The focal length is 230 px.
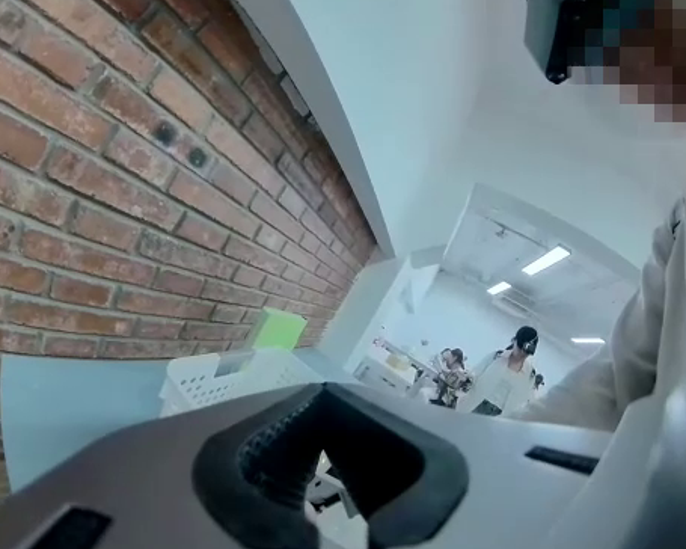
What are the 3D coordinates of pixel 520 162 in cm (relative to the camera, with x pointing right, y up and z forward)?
(120.7, 74.6, 125.6)

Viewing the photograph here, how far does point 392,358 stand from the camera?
215.3cm

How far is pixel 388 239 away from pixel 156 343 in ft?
3.120

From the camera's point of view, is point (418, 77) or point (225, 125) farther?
point (418, 77)

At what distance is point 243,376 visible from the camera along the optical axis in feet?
1.096

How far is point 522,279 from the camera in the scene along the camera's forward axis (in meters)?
4.142

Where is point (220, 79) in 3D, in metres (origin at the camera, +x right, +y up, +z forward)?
(-0.202, 0.339, 0.288)

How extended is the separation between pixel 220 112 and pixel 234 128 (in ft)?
0.140

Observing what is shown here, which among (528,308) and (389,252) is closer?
(389,252)

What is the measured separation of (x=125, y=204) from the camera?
0.861ft

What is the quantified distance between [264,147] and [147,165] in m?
0.245

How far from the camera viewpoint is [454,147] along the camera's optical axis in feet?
4.492

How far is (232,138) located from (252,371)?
0.435m

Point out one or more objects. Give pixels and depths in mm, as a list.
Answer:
- basket (208,377): 258 mm

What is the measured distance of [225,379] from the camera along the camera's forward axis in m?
0.293

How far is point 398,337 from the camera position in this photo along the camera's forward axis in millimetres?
5625

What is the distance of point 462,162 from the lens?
1378mm

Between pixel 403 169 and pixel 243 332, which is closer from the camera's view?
pixel 243 332
